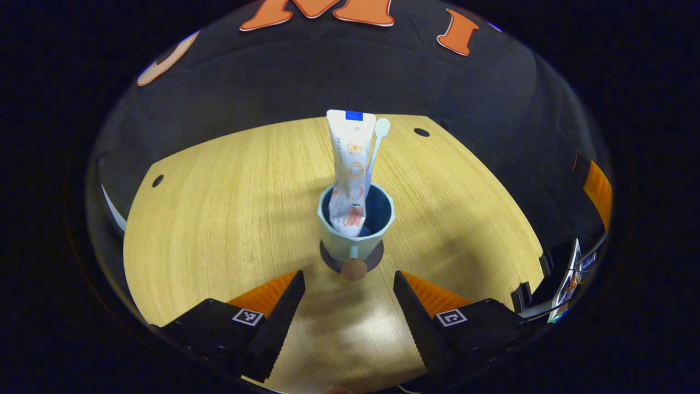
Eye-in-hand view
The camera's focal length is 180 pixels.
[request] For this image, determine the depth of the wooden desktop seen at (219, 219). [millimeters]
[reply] about 280mm
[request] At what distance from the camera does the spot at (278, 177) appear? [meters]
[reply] about 0.362m
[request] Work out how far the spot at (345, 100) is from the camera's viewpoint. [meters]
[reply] about 0.435m
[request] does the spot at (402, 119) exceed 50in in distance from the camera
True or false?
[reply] false
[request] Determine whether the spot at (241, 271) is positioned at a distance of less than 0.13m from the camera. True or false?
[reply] false
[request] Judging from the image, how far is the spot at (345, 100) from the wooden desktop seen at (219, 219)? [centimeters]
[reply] about 47.8cm
